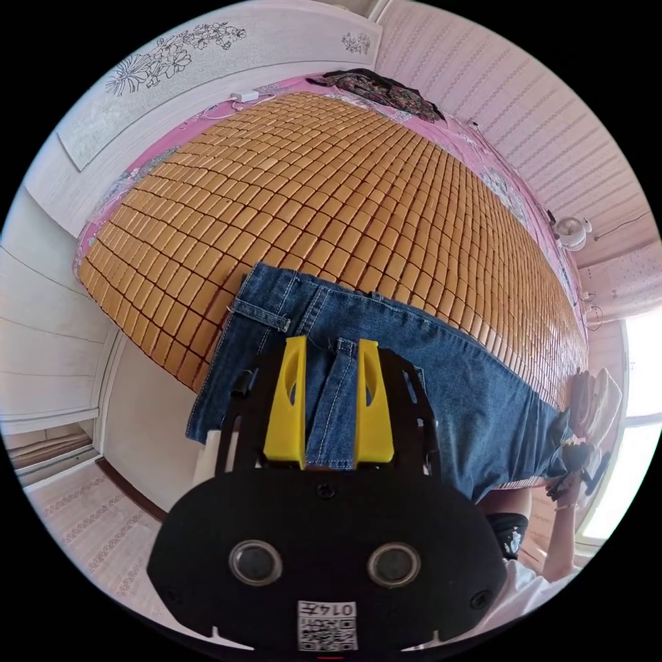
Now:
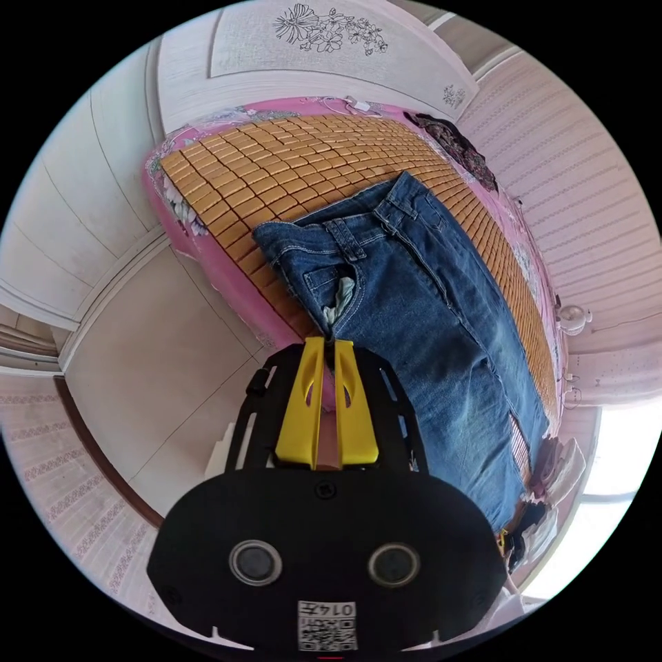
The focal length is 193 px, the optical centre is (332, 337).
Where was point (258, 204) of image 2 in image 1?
[148, 287]
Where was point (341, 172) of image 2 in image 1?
[221, 194]
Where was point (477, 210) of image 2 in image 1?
[421, 148]
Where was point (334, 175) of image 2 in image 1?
[213, 203]
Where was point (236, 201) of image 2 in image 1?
[133, 294]
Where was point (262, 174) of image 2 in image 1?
[145, 249]
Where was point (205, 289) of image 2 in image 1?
hidden
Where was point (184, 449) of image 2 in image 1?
hidden
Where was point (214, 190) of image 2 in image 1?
[116, 290]
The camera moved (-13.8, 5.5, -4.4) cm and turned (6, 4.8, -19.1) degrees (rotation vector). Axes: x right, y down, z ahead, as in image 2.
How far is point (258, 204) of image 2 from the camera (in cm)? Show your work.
Match in image 1: (148, 287)
Lens distortion: too large to triangulate
Depth by eye ~ 23.0 cm
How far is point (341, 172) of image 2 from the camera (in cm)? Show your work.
Match in image 1: (221, 194)
Lens distortion: too large to triangulate
Depth by eye ~ 29.3 cm
